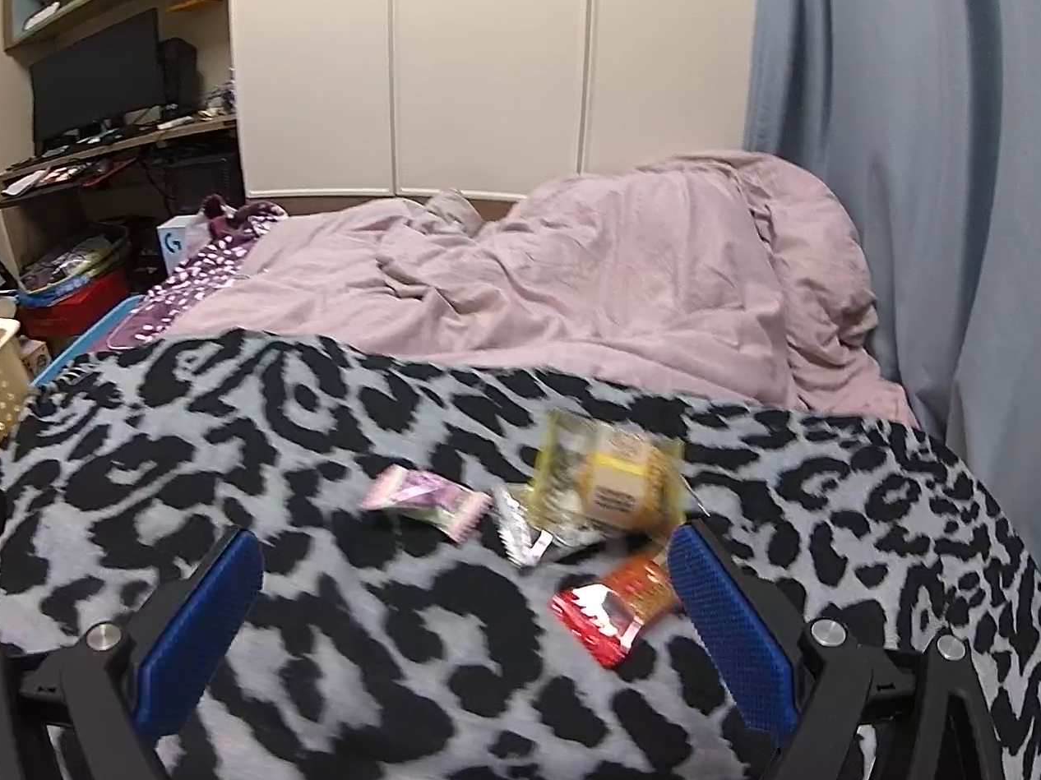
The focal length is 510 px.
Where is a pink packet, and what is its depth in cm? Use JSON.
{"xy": [419, 495], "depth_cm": 20.1}
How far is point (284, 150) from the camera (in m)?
1.176
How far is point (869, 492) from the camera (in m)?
0.212
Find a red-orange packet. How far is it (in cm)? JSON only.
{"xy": [607, 614], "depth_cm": 17.0}
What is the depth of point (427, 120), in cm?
108.3
